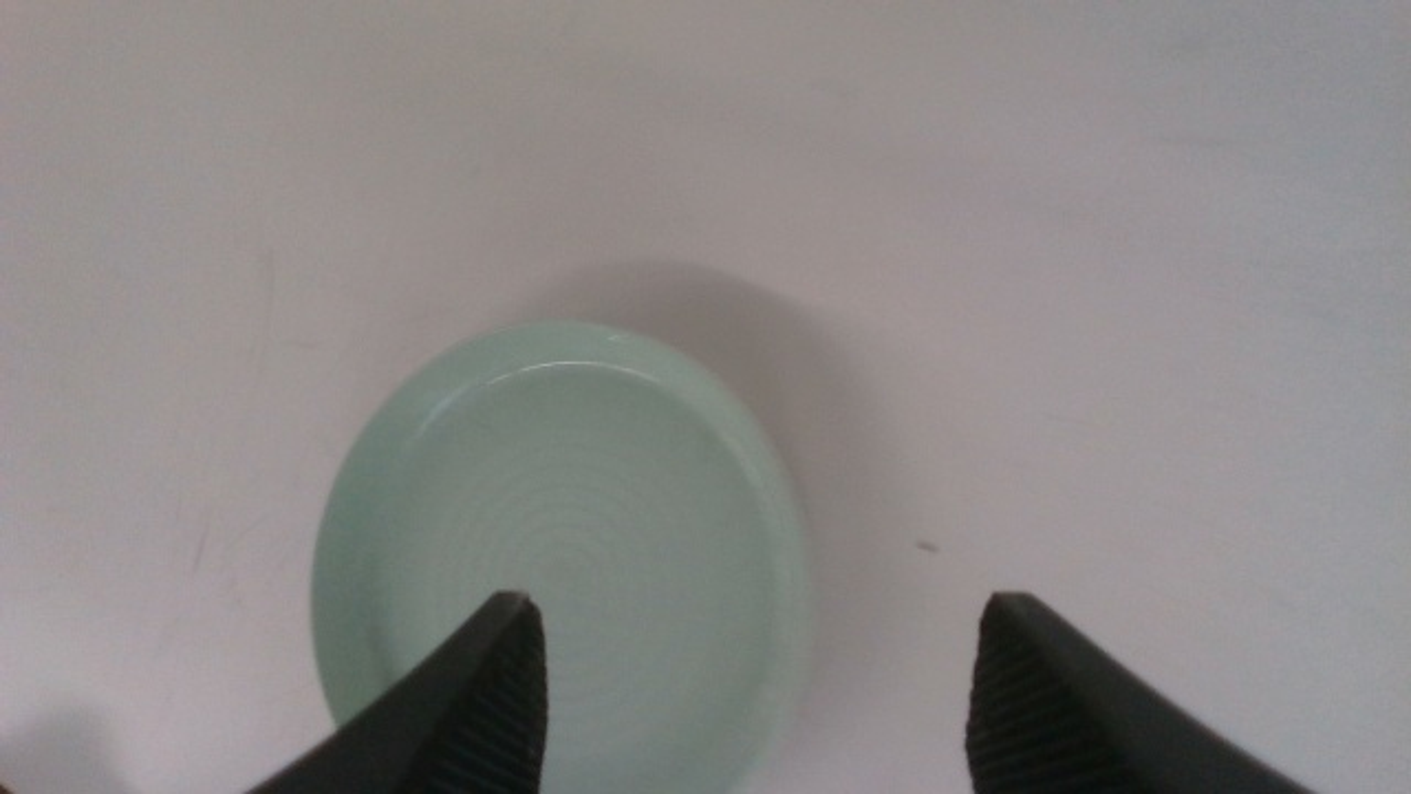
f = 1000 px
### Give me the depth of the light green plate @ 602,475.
About 369 mm.

